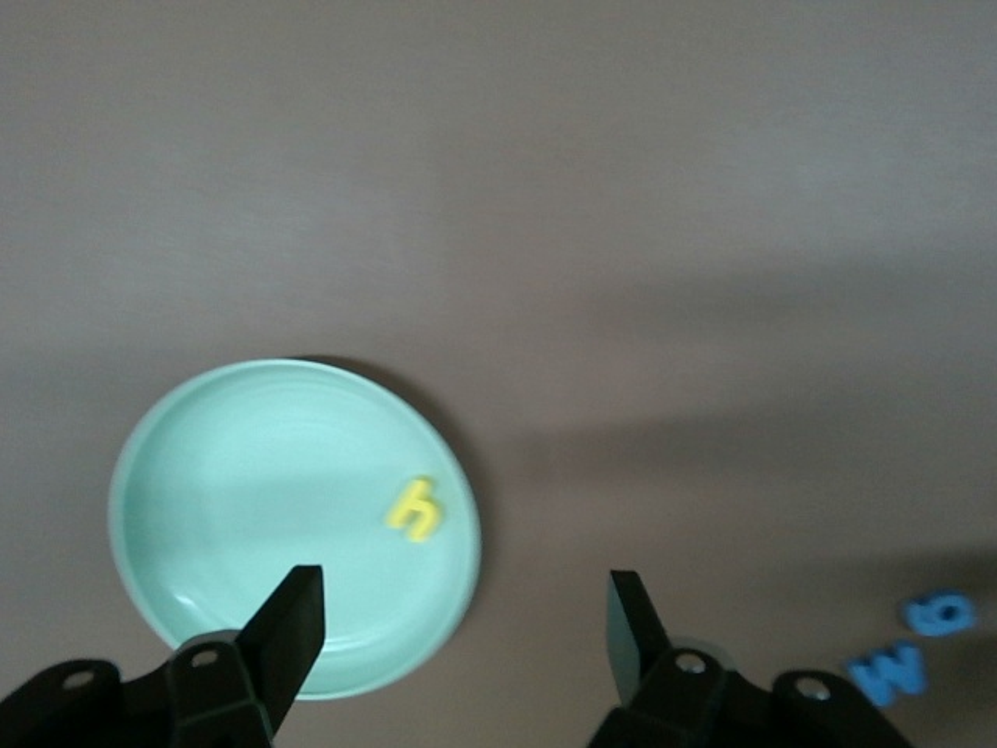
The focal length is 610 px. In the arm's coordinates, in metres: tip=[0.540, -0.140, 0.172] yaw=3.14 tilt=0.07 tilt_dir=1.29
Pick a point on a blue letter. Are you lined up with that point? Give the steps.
Blue letter: pixel (943, 614)
Spot straight below the gripper: (491, 440)
Error right in the picture ~ 0.265 m
Error up in the picture ~ -0.113 m
Picture right, in the arm's axes = (cos(yaw), sin(yaw)) = (cos(3.14), sin(3.14)) = (-1.000, 0.002)
Picture up, in the arm's axes = (-sin(yaw), cos(yaw)) = (-0.002, -1.000)
Move = error right * picture right + error up * picture up = 0.265 * (-1.000, 0.002) + (-0.113) * (-0.002, -1.000) = (-0.265, 0.114) m
Target = tip + move = (0.540, -0.140) + (-0.265, 0.114) = (0.275, -0.026) m
Distance to move = sqrt((-0.265)**2 + 0.114**2) = 0.288 m
Lined up (within 0.02 m)? 0.288 >= 0.02, so no
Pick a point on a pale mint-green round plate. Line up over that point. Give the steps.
Pale mint-green round plate: pixel (271, 466)
Spot straight below the gripper: (491, 440)
Error right in the picture ~ -0.125 m
Error up in the picture ~ -0.013 m
Picture right, in the arm's axes = (cos(yaw), sin(yaw)) = (cos(3.14), sin(3.14)) = (-1.000, 0.002)
Picture up, in the arm's axes = (-sin(yaw), cos(yaw)) = (-0.002, -1.000)
Move = error right * picture right + error up * picture up = -0.125 * (-1.000, 0.002) + (-0.013) * (-0.002, -1.000) = (0.125, 0.013) m
Target = tip + move = (0.540, -0.140) + (0.125, 0.013) = (0.665, -0.127) m
Distance to move = sqrt(0.125**2 + 0.013**2) = 0.126 m
Lined up before the move (within 0.02 m)? 0.126 >= 0.02, so no
